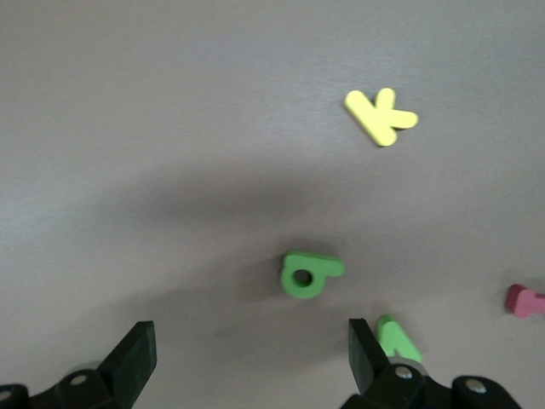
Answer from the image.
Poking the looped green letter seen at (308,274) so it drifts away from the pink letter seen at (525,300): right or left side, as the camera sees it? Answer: right
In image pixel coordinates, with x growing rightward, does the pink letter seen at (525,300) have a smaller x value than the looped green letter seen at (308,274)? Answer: no
